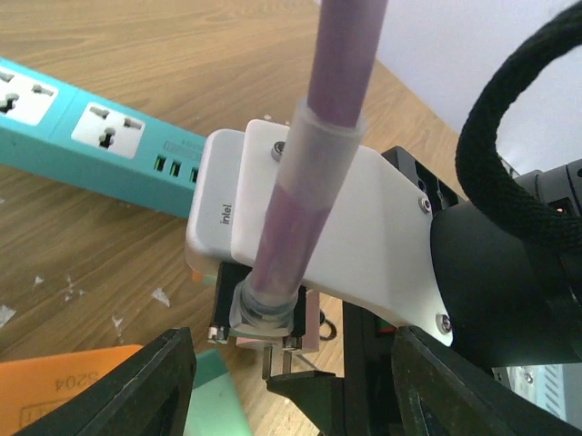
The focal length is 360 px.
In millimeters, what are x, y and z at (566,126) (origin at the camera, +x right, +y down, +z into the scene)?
(449, -154, 572)

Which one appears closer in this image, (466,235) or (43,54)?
(466,235)

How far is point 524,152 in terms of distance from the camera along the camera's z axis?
625 mm

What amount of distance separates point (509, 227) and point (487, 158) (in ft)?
0.059

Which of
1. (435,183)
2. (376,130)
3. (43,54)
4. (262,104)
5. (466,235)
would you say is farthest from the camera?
(376,130)

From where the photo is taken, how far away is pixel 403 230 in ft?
0.362

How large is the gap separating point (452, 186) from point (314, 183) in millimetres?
473

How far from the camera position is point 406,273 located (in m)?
0.104

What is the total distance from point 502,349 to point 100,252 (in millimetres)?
195

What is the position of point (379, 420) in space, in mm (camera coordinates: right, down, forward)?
(26, 58, 103)

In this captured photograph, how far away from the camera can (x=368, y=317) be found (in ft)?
0.387

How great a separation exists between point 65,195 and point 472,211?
8.32 inches

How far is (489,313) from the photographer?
0.330 feet

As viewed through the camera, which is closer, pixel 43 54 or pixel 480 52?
pixel 43 54

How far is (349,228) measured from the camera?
0.319ft

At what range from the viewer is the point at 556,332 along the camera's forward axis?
0.300 ft

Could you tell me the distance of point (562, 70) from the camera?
53.1 cm
